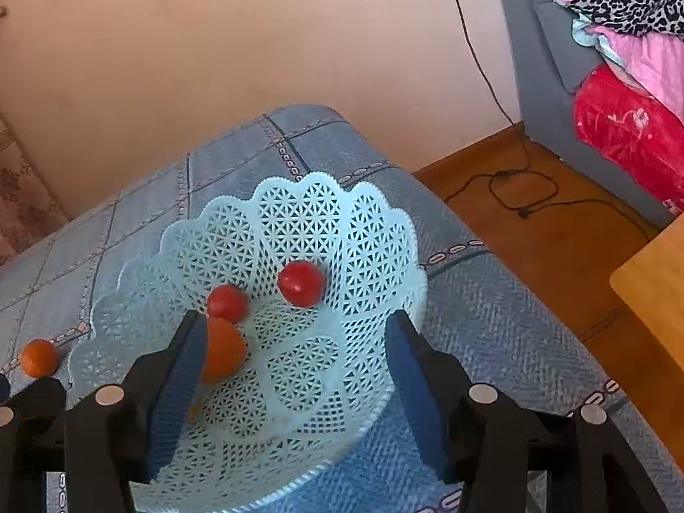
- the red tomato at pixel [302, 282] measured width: 0.03 m
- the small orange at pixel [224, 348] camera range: 0.20 m
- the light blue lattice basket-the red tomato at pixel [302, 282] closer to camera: the light blue lattice basket
